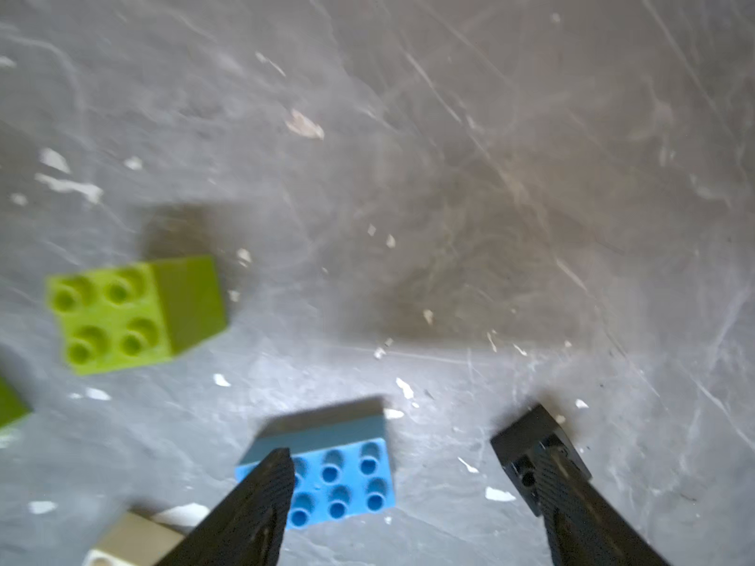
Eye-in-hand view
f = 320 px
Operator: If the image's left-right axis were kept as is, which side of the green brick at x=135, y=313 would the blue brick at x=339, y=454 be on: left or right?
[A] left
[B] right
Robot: B
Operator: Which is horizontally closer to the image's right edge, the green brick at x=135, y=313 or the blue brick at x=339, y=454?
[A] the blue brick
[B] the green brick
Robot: A
